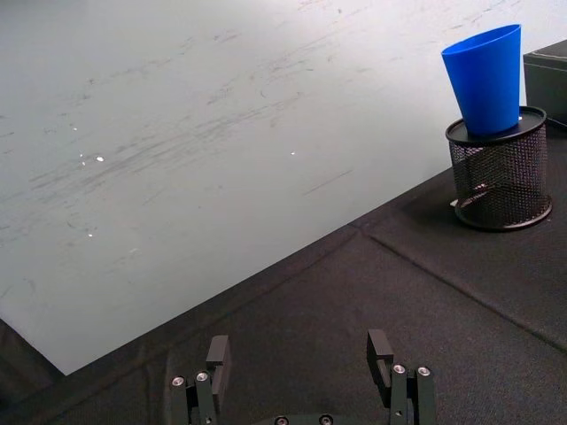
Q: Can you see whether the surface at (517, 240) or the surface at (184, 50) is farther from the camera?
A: surface at (184, 50)
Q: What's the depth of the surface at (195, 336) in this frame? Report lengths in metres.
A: 0.380
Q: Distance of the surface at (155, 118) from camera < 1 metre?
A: Yes
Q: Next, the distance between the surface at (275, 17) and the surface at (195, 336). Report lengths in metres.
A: 0.538
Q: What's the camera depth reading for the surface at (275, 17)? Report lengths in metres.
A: 0.613
